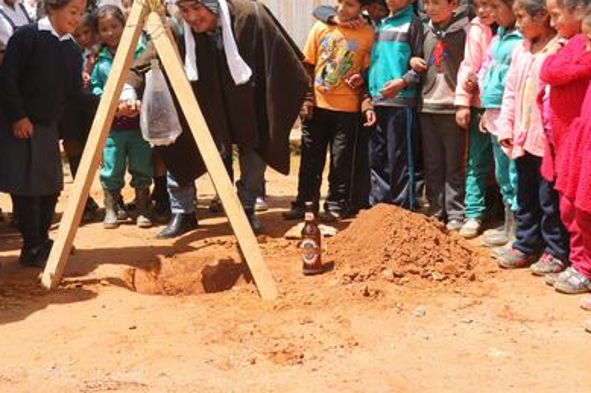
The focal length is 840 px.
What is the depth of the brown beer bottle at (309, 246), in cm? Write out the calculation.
Endpoints: (309, 210), (312, 274)
Actual size ≈ 34.8 cm
Apparent size = √((312 − 309)² + (274 − 210)²) = 64 px
Distance from the camera = focal length × actual size / apparent size = 840 × 34.8 / 64 = 456.7 cm
